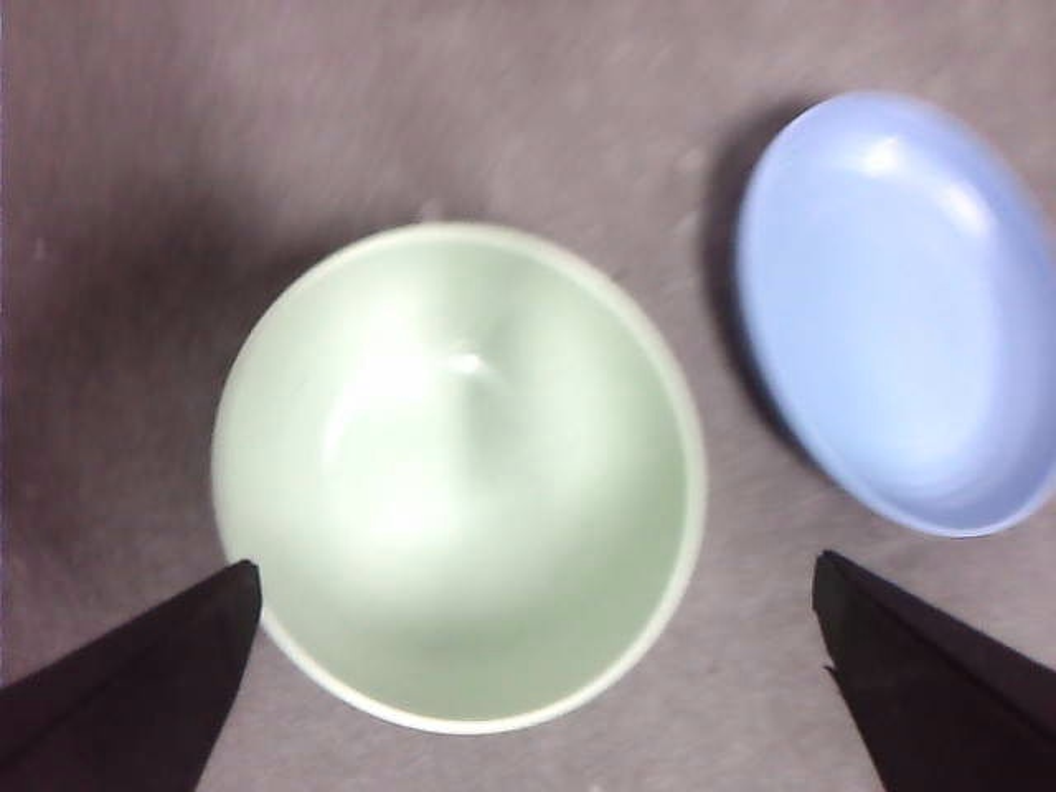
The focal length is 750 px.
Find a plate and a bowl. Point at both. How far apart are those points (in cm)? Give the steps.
Plate: pixel (900, 315), depth ~ 34.5 cm
Bowl: pixel (454, 479), depth ~ 25.3 cm
Offset in the image plane ~ 20.4 cm
Depth offset = 34.5 - 25.3 = 9.2 cm
Total distance = sqrt(offset in the image plane**2 + depth offset**2) = sqrt(20.4**2 + 9.2**2) = 22.4 cm
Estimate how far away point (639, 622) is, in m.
0.216
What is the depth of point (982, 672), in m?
0.083
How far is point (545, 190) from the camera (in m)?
0.288
